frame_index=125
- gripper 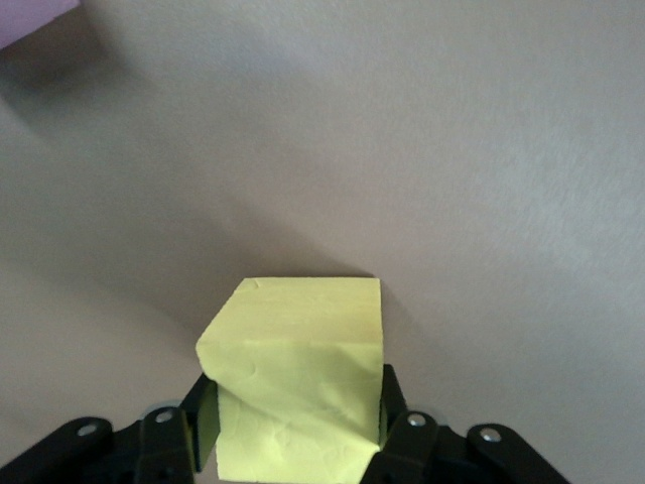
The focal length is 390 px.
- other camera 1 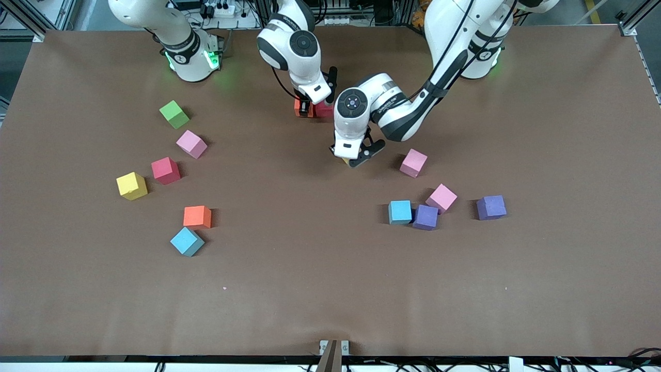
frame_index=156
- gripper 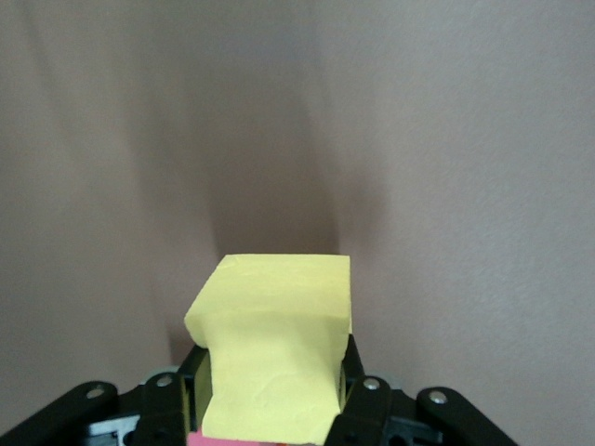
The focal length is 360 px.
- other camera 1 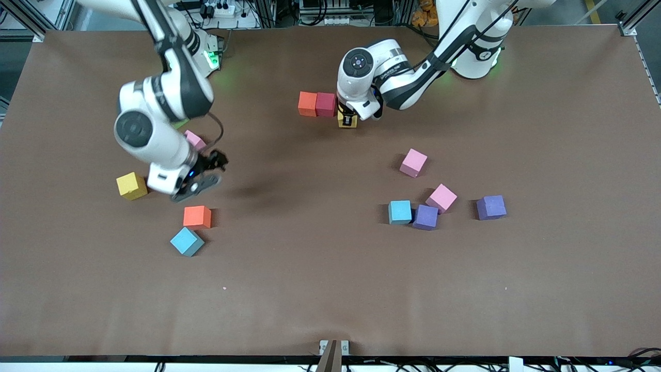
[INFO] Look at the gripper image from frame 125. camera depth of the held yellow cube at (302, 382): 129 millimetres.
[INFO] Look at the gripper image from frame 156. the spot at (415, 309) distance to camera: 203 millimetres.
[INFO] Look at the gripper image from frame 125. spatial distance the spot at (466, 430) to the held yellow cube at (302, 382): 115 millimetres.
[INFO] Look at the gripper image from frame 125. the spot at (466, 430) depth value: 197 millimetres.
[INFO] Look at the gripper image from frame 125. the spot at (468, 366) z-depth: 187 millimetres.
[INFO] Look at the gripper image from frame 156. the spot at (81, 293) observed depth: 258 millimetres.
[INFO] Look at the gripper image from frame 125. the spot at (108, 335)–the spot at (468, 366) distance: 185 millimetres.
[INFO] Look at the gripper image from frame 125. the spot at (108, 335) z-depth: 206 millimetres.
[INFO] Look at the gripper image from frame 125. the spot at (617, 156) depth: 155 millimetres.
